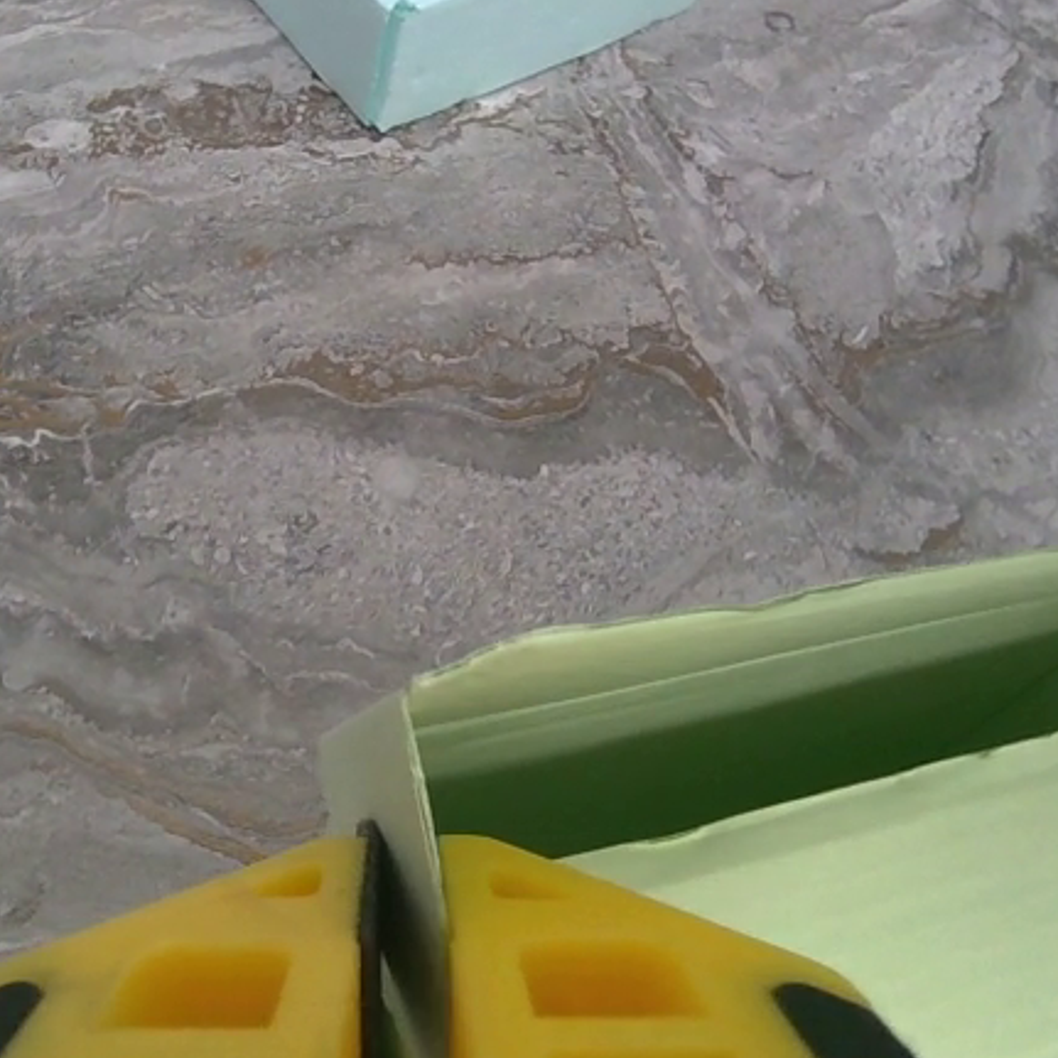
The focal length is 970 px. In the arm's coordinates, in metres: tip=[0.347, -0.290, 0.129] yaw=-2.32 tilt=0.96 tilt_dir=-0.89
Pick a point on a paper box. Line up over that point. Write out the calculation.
Paper box: at (416, 23)
Going straight down, the gripper lands at: (294, 968)
Gap right in the picture ≈ 0.017 m
Gap up in the picture ≈ 0.231 m
Picture right, in the arm's axes = (cos(yaw), sin(yaw)) = (cos(-2.32), sin(-2.32)) = (-0.681, -0.732)
Picture up, in the arm's axes = (-sin(yaw), cos(yaw)) = (0.732, -0.681)
Move = gap right × picture right + gap up × picture up = 0.017 × (-0.681, -0.732) + 0.231 × (0.732, -0.681) = (0.158, -0.170) m
Goal = tip + move = (0.347, -0.290) + (0.158, -0.170) = (0.505, -0.460) m
Length of the move = √(0.158² + (-0.170)²) = 0.232 m
Lined up before moving (within 0.02 m)? 0.232 ≥ 0.02, so no
